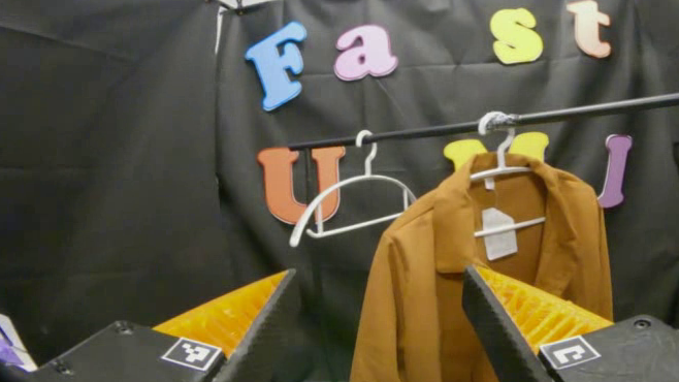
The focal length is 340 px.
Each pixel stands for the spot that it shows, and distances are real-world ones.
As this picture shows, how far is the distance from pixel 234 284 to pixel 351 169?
2.066ft

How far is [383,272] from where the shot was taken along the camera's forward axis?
0.412 m

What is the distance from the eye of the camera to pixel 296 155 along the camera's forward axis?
1073 mm

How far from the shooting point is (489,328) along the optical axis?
11.4cm

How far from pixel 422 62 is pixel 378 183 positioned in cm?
44.9

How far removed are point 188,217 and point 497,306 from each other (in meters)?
1.042

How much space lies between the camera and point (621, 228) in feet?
2.651

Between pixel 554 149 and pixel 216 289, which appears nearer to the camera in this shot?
pixel 554 149

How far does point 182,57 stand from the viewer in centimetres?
96.5

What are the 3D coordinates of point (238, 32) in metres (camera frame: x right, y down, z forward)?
(-0.414, -0.661, 1.117)

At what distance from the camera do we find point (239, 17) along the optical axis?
1.125 metres

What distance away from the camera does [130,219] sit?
0.821 m

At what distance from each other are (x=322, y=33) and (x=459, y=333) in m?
1.072

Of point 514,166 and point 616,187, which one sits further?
point 616,187

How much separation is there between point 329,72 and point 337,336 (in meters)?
1.062

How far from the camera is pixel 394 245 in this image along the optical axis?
1.345ft

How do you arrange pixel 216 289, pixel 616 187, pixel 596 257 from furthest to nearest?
pixel 216 289, pixel 616 187, pixel 596 257

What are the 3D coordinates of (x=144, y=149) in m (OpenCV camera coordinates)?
(-0.586, -0.107, 0.873)

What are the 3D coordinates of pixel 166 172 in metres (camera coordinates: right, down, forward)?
(-0.537, -0.037, 0.939)

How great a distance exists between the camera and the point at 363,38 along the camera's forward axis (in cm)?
99.6

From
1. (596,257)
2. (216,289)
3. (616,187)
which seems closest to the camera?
(596,257)

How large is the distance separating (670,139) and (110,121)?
1.759m

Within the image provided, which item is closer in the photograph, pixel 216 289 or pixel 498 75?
pixel 498 75
